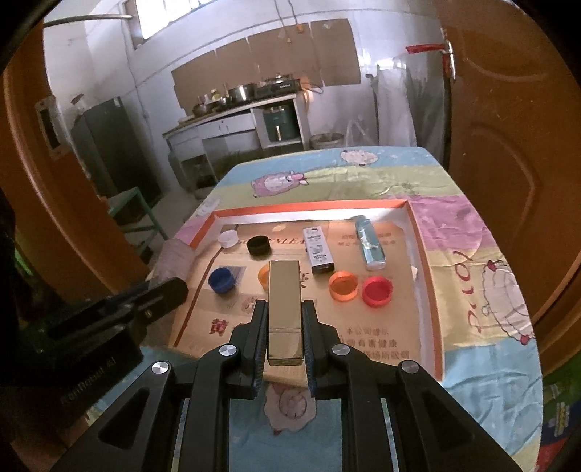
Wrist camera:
Of the small box located at (317, 249) and the red cap located at (378, 289), nearest the camera position is the red cap.
To grasp the blue cap located at (220, 279), the gripper must open about 1.2 inches.
